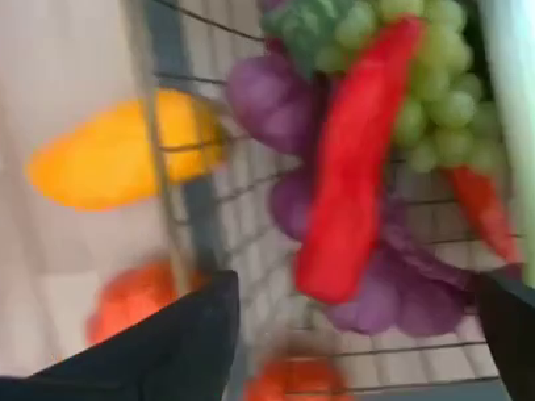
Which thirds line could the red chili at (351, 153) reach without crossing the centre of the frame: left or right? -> right
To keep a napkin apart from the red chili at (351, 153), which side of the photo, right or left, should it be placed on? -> left
